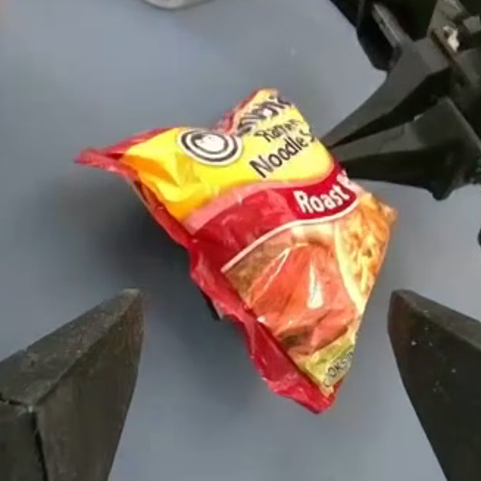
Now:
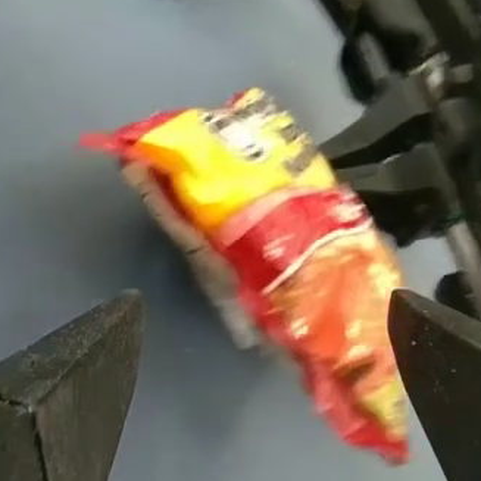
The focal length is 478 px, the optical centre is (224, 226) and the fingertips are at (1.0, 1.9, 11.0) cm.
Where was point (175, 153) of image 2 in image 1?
[155, 163]
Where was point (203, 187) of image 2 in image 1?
[175, 191]
